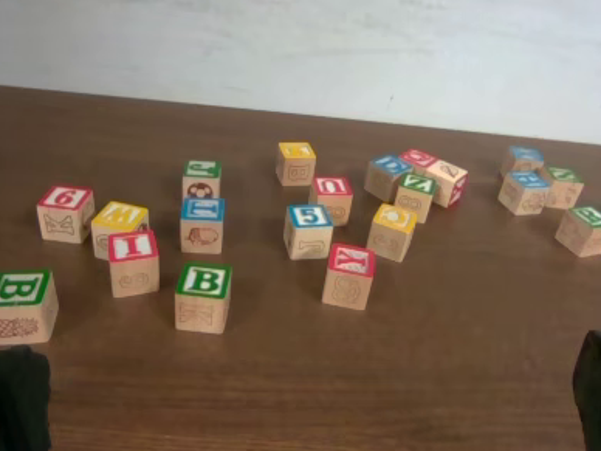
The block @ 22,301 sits 23.9 cm from the gripper's fingertips.
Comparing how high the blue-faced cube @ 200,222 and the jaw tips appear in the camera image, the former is higher.
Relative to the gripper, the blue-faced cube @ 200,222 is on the left.
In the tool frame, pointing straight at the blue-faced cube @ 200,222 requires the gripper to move down.
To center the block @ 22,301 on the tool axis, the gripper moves 15.2 cm left and 10.4 cm down.
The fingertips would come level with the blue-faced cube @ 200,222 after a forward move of 24.4 cm.
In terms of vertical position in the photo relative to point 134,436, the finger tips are further up.
